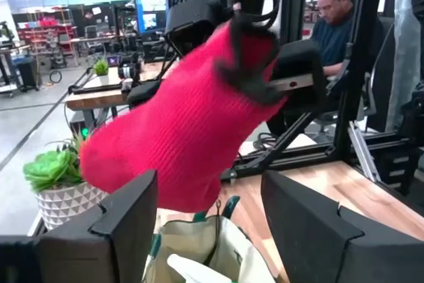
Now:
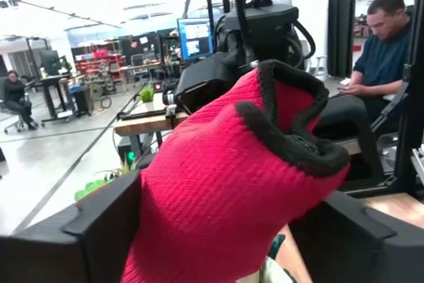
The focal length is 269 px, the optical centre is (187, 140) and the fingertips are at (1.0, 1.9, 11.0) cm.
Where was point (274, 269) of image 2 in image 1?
[229, 227]
